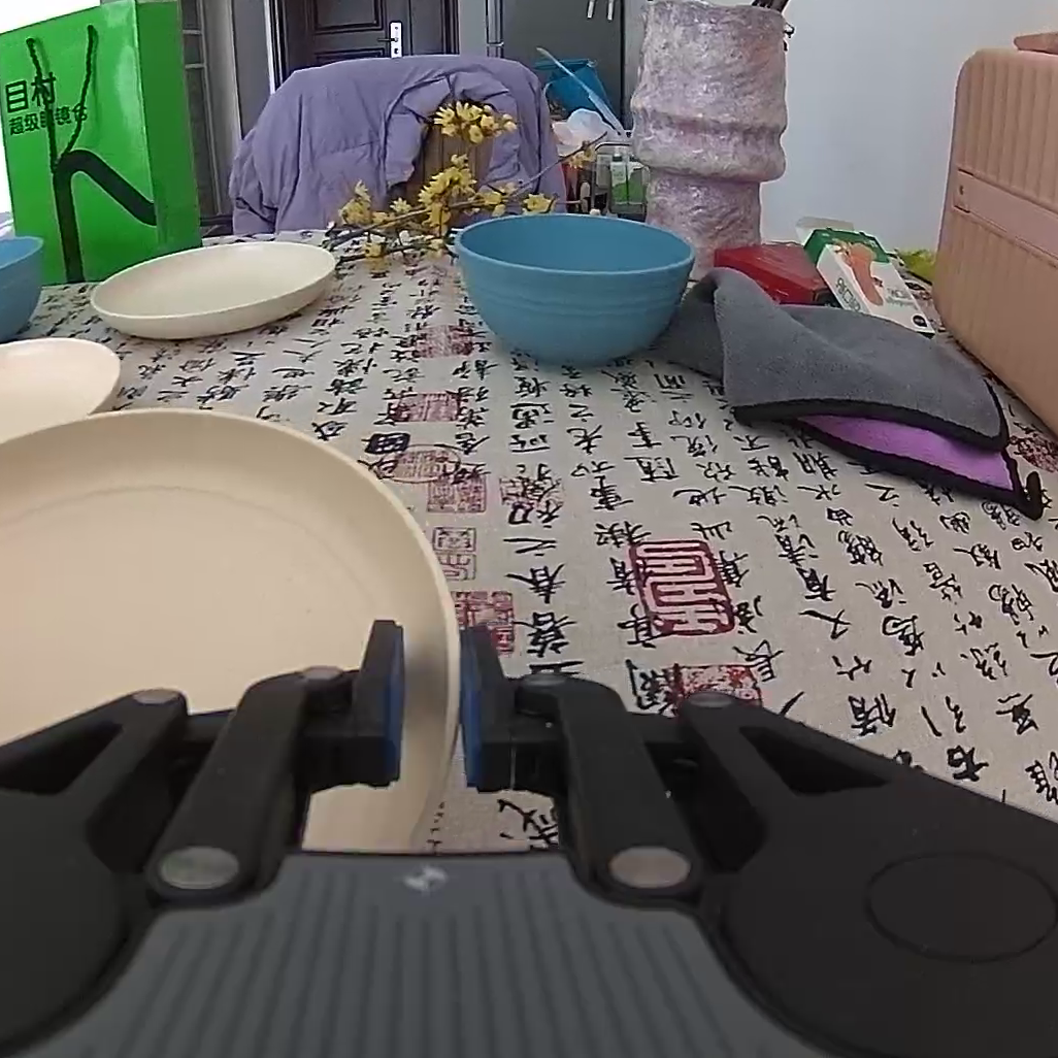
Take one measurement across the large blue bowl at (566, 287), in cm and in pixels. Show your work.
Real span ~ 12.5 cm
Edges: (465, 281), (680, 298)
Apparent span = sqrt((680 - 465)**2 + (298 - 281)**2) = 216 px
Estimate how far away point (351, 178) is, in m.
1.247
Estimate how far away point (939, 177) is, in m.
0.724
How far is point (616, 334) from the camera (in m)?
0.421
